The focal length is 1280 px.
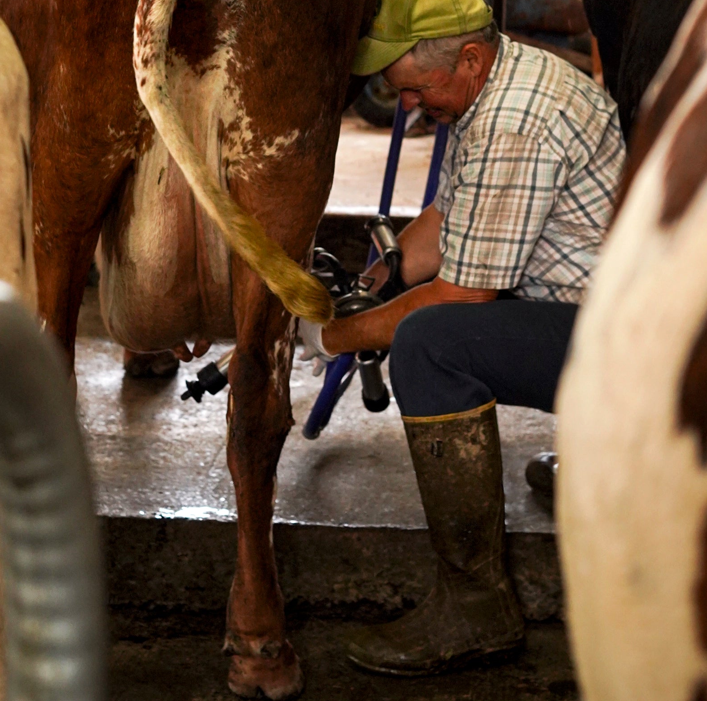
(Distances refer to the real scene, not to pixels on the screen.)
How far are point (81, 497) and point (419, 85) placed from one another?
2.17 meters

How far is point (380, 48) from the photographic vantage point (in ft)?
8.34

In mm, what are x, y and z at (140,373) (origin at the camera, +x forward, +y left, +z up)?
(3824, 633, -68)

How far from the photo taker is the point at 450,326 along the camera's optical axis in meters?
2.46

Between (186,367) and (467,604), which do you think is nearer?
(467,604)

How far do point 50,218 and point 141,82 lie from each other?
36 centimetres

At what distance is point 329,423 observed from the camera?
3521 millimetres

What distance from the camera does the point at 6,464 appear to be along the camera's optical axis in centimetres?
50

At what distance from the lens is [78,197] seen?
90.2 inches

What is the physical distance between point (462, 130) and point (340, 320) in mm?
458

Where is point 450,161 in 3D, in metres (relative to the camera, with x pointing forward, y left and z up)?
(2.72, -0.20, 0.40)

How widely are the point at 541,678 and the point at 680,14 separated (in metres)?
1.30

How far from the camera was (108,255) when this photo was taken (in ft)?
8.33

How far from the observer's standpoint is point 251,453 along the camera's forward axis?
8.17ft

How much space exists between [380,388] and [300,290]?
3.56 feet

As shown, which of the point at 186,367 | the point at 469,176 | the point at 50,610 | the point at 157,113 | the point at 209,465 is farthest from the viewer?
the point at 186,367

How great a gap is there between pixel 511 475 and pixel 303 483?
51 centimetres

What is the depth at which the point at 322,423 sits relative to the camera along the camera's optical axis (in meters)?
3.22

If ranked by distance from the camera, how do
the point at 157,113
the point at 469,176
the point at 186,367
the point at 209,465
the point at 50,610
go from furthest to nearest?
the point at 186,367 > the point at 209,465 > the point at 469,176 > the point at 157,113 > the point at 50,610

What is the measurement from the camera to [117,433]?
3356 mm

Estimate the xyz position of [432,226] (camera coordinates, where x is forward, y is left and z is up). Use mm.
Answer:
(2903, -178, 281)

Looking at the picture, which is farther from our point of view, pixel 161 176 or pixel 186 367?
pixel 186 367

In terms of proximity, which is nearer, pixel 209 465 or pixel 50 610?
pixel 50 610
